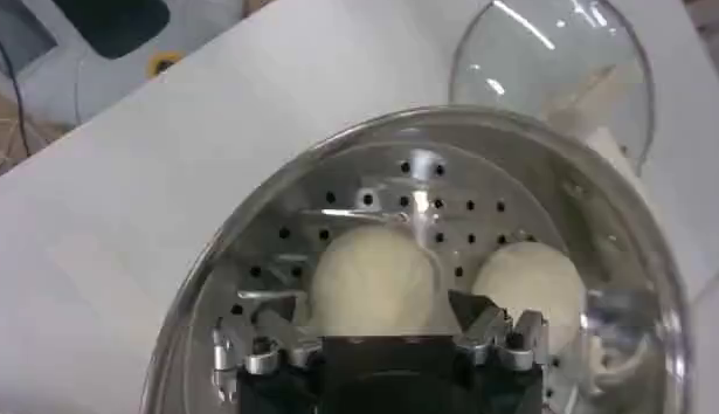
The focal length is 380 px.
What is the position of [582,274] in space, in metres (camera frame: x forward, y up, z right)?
(0.271, -0.048, 0.159)

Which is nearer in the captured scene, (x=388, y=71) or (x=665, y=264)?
(x=665, y=264)

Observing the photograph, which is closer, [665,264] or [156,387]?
[156,387]

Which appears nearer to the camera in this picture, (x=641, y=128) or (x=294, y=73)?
(x=294, y=73)

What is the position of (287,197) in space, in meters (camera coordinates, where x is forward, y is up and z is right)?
(0.230, 0.006, -0.044)

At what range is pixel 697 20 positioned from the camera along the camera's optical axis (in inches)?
21.53

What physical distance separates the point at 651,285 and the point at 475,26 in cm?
33.1

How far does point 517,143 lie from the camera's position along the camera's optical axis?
0.736 feet

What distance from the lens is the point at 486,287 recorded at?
25.0 cm

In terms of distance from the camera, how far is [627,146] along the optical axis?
0.491 m

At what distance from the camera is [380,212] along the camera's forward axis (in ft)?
0.821

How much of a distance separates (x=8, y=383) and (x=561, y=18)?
26.77 inches

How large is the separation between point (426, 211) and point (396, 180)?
1.14 inches

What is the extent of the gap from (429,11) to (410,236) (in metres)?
0.291

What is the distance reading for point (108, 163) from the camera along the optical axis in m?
0.336

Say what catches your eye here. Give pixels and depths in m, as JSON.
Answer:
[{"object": "bun", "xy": [372, 282], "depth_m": 0.200}]

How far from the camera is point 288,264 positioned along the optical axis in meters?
0.233

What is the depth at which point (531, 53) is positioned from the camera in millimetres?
452
